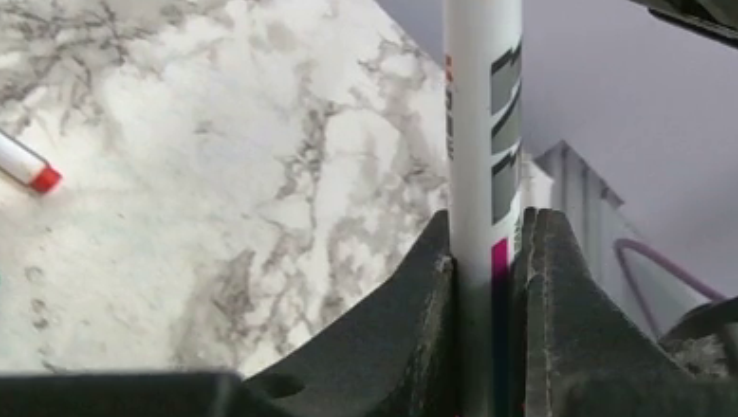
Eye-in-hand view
The depth of pixel [666, 27] is 25.2 inches.
The distance from the camera to pixel [285, 86] is 19.2 inches.
Measured in 3D, the distance from pixel [503, 268] to pixel [285, 86] is 15.3 inches.
The 3D distance between pixel [666, 27] and pixel [439, 270] comes to 23.6 inches.
Pixel [723, 398] sits 1.3 inches from the camera.
